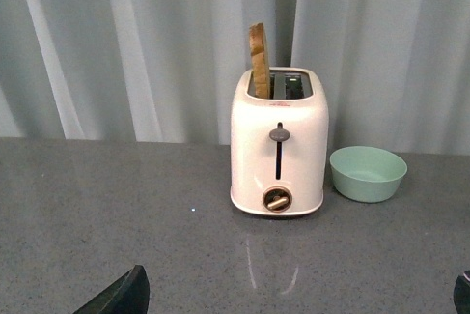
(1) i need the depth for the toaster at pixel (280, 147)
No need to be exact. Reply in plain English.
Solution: 0.48 m.
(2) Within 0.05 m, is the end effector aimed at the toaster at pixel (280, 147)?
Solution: no
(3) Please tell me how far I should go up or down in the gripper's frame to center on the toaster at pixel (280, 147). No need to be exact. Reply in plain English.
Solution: Move 0.11 m down.
